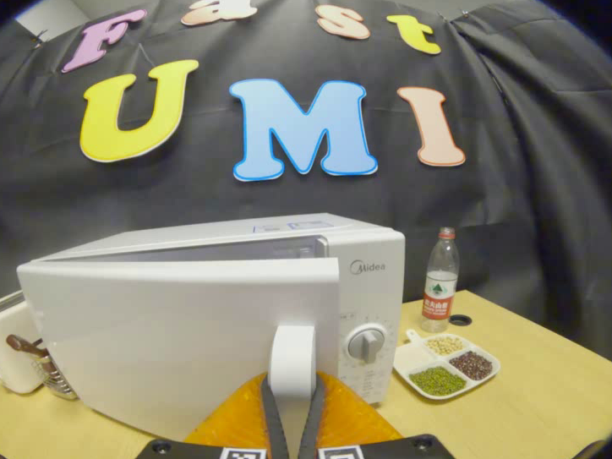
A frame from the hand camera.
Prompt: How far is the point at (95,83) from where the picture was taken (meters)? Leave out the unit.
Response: 0.492

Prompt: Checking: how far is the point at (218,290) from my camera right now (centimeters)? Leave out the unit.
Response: 13.2

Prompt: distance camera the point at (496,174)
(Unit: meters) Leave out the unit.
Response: 0.729

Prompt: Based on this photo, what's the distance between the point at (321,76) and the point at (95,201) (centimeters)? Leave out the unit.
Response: 69.7

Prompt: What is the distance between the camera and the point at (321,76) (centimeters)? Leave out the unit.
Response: 64.4

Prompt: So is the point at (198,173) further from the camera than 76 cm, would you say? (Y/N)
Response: N.

